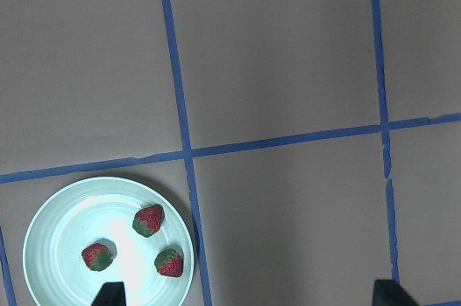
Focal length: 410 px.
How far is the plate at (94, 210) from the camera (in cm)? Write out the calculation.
Physical span ≈ 19.6 cm
Edge pixels: (25, 242), (193, 270)
Span in the image = sqrt((193 - 25)^2 + (270 - 242)^2) = 170 px
Distance = focal length * physical span / span in the image = 410 * 19.6 / 170 = 47.3 cm
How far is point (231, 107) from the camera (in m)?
0.480
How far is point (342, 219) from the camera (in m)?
0.502
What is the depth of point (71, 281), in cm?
49.2
